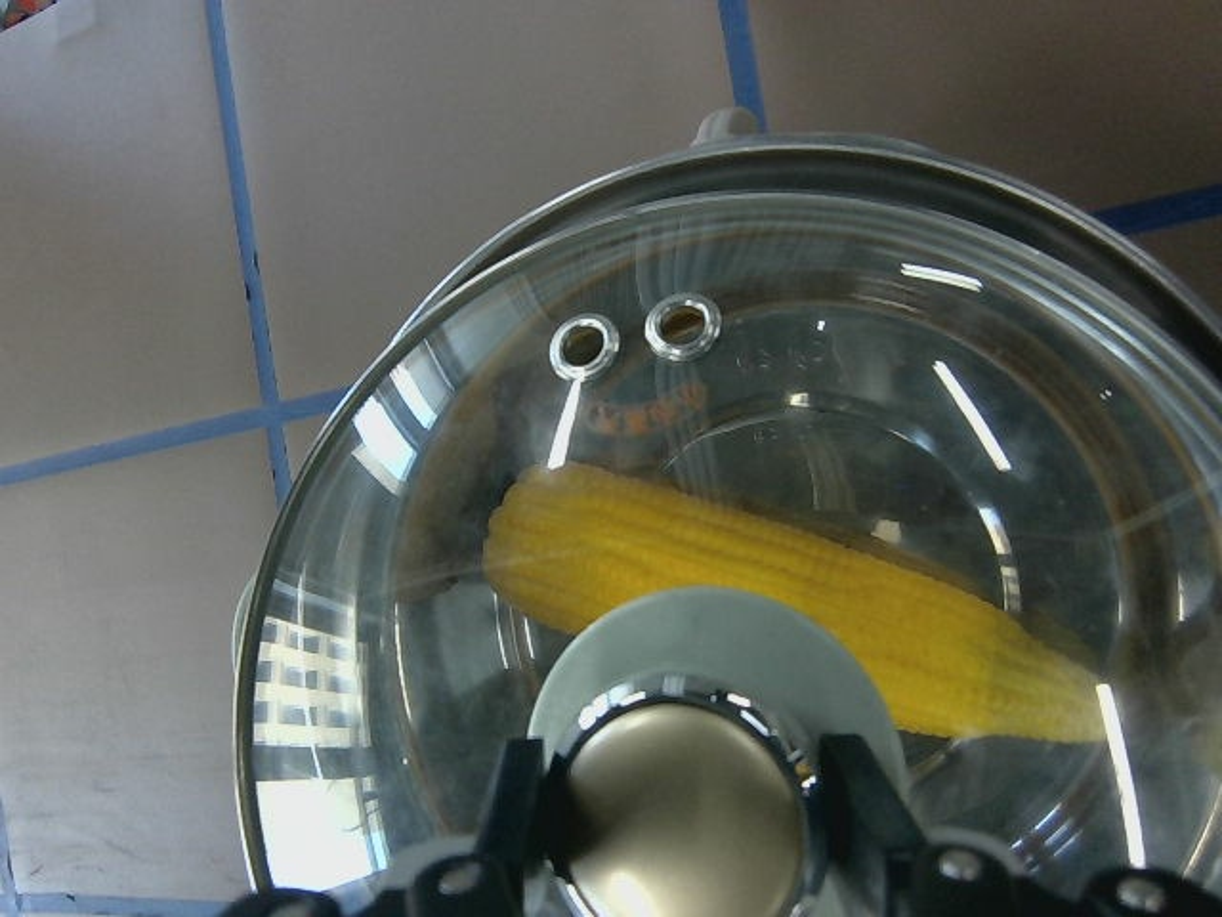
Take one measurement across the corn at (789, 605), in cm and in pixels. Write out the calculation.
Physical size ≈ 15.8 cm
Endpoints: (490, 518), (1095, 694)
Apparent size = √((1095 − 490)² + (694 − 518)²) = 630 px
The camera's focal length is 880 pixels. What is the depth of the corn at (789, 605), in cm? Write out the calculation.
Distance from the camera = focal length × physical size / apparent size = 880 × 15.8 / 630 = 22.1 cm
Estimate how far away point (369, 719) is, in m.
0.241
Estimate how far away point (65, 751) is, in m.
0.474
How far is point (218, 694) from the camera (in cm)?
43.3
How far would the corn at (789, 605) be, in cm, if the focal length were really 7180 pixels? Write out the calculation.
Distance from the camera = focal length × physical size / apparent size = 7180 × 15.8 / 630 = 180.1 cm
